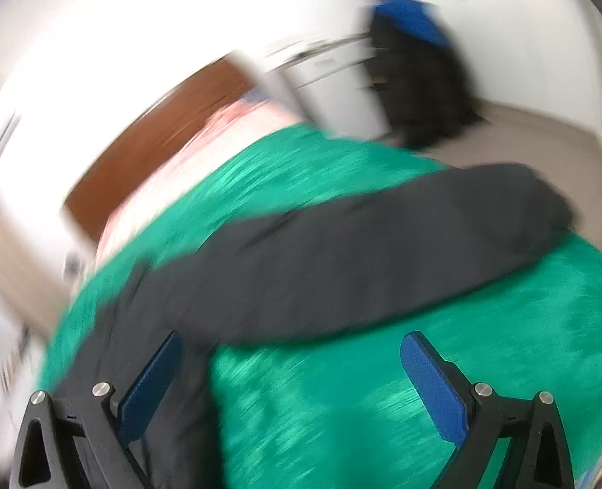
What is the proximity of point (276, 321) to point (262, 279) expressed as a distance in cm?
5.4

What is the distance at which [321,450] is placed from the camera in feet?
0.44

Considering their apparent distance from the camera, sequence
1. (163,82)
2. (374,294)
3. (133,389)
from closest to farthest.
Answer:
(133,389) → (374,294) → (163,82)

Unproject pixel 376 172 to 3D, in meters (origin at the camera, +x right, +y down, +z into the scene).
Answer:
(0.112, -0.107, 0.367)

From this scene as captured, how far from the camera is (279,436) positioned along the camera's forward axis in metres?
0.16

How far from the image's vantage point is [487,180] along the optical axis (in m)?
0.19

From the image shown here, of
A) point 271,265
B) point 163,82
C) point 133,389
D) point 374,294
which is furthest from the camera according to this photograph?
point 163,82

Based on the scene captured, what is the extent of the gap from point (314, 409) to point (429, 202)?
0.630ft

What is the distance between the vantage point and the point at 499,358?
0.383 feet

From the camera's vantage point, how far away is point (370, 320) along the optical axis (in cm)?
17.7

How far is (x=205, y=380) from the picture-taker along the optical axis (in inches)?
8.39

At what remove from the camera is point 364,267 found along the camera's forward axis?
206mm

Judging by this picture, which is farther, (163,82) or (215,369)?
(163,82)

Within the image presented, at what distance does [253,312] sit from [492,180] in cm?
25.3

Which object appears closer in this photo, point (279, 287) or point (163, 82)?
point (279, 287)

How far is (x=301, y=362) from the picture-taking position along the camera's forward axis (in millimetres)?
196

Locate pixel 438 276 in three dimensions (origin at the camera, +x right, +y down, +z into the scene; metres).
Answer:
(0.098, 0.022, 0.168)

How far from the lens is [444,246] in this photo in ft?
0.59

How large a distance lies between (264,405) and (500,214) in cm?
24.6

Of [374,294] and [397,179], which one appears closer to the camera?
[374,294]

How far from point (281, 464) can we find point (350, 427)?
5.9cm

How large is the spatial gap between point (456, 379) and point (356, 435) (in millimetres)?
101

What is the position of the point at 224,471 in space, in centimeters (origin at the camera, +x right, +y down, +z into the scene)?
(-6.0, 18.3, 14.6)
